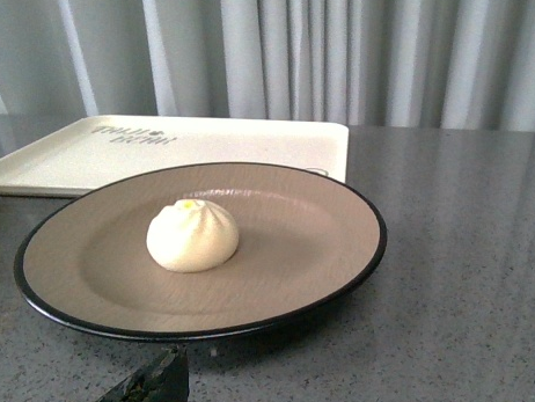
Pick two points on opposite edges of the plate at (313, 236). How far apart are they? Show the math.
Real span ≈ 21.6 cm
Edge pixels: (15, 272), (385, 231)
Span in the image = sqrt((385 - 15)^2 + (272 - 231)^2) = 372 px
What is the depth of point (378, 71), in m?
0.71
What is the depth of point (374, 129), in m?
0.73
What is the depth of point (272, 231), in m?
0.35
